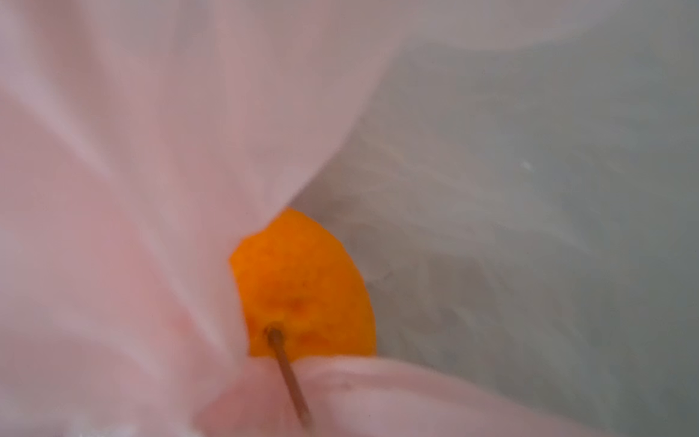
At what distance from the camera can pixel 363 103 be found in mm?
156

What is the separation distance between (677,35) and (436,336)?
0.13 metres

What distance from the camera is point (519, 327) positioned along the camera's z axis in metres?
0.16

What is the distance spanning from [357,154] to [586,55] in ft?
0.28

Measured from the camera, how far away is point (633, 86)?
165 millimetres

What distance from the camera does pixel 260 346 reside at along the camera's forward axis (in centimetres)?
12.8

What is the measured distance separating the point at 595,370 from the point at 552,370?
1.3 cm

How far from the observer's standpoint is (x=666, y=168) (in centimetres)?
16.6

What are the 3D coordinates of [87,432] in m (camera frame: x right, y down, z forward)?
(-0.102, 0.078, 0.144)

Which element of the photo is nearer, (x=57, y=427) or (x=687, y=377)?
(x=57, y=427)

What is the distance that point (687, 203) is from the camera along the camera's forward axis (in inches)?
6.53

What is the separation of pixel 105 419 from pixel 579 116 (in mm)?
204

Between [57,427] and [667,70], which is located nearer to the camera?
[57,427]

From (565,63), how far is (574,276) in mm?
70

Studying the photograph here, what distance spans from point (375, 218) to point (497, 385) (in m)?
0.07

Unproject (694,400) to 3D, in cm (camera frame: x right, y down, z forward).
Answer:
(10.6, 5.3, 16.4)

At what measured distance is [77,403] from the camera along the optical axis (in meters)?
0.15

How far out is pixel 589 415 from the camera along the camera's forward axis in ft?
0.53

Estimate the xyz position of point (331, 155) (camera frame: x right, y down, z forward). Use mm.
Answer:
(-8, -23, 155)

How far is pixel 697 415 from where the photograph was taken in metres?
0.16
